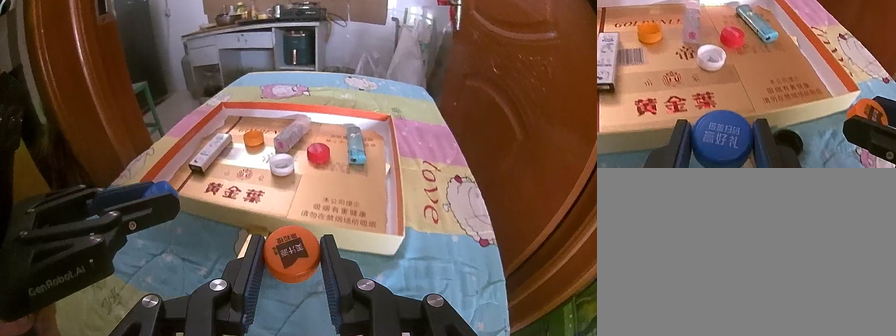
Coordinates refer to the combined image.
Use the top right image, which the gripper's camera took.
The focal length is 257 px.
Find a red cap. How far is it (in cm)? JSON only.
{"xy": [732, 36], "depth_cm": 30.4}
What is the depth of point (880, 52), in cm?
60.4
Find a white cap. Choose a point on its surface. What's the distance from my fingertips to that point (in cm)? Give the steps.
Where the fingertips would meet: pixel (722, 127), depth: about 13.1 cm
White cap: pixel (711, 57), depth: about 28.2 cm
Forward = object depth - fingertip depth = 28.2 - 13.1 = 15.1 cm
Right of the fingertips: about -1.3 cm
Down from the fingertips: about -3.9 cm
Total distance = sqrt(forward^2 + right^2 + down^2) = sqrt(15.1^2 + (-1.3)^2 + (-3.9)^2) = 15.6 cm
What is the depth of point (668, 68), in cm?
26.3
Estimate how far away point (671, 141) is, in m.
0.096
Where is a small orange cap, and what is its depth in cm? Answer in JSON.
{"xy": [649, 33], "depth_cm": 28.3}
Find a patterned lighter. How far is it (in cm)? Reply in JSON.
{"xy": [605, 63], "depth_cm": 23.5}
